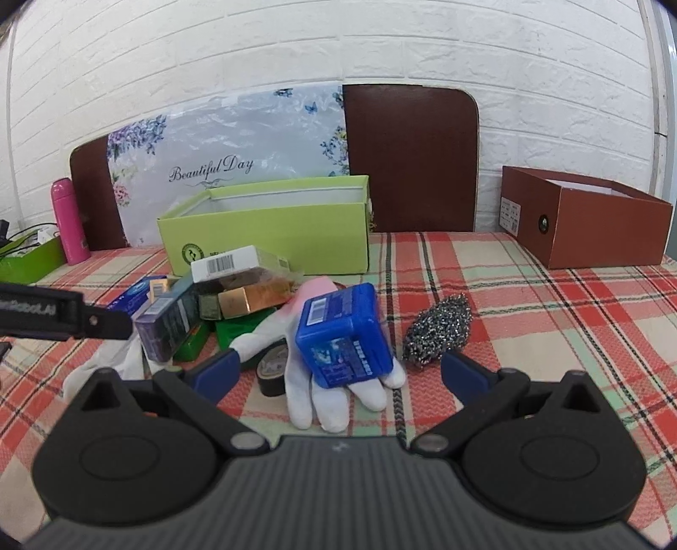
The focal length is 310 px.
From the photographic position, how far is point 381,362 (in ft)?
0.686

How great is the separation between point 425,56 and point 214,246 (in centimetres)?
43.7

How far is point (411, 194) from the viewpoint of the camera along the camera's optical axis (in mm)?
487

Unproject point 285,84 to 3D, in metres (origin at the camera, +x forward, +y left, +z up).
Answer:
(0.446, 0.087, 0.312)

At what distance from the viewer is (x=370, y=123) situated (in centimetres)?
44.5

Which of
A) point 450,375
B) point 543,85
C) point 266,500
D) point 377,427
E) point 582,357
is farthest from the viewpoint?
point 543,85

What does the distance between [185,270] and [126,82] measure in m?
0.445

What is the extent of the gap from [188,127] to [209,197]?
0.134m

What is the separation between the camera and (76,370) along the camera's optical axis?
220 millimetres

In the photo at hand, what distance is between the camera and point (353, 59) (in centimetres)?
42.1

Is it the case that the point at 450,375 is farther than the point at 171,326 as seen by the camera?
No

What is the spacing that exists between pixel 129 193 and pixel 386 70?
0.534 m

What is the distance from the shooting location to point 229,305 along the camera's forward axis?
269 millimetres

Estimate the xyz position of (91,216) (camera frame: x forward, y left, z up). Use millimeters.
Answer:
(558, 579, 133)

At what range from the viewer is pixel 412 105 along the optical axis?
1.403 feet

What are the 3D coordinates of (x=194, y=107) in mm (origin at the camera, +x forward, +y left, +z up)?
(453, 253, 291)

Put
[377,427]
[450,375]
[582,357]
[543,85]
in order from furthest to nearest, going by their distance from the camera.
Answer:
1. [543,85]
2. [582,357]
3. [377,427]
4. [450,375]

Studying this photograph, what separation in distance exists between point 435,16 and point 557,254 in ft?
1.371

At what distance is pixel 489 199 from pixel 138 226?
686mm

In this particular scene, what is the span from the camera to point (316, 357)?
0.209m

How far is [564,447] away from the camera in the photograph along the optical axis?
44 millimetres

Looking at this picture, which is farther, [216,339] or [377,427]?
[216,339]

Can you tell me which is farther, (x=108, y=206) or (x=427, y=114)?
(x=108, y=206)
